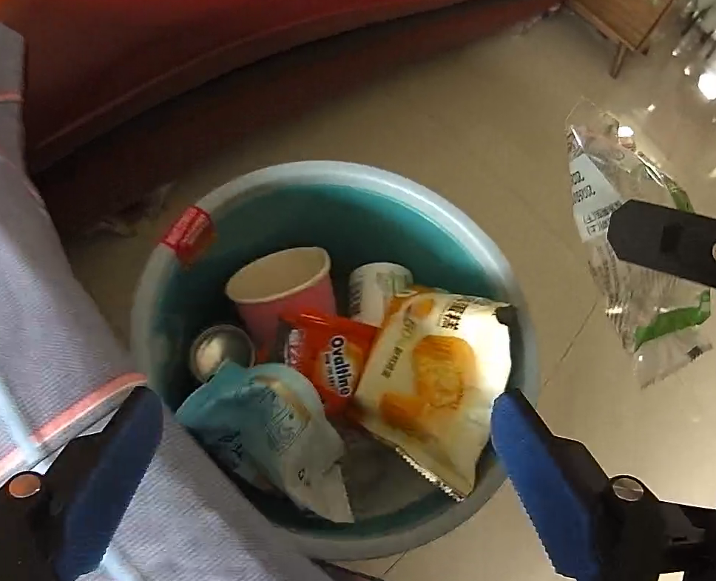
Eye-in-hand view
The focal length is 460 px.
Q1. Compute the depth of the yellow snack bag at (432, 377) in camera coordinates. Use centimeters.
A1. The camera is 24.6 cm from the yellow snack bag at (432, 377).

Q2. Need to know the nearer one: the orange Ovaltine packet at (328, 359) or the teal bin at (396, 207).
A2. The orange Ovaltine packet sits closer.

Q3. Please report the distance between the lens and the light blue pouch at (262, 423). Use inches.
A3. 8.6 in or so.

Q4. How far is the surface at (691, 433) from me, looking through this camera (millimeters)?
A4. It's roughly 808 mm from the lens.

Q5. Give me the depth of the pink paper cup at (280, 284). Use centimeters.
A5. I'd estimate 28.4 cm.

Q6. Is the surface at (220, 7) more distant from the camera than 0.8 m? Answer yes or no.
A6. No.

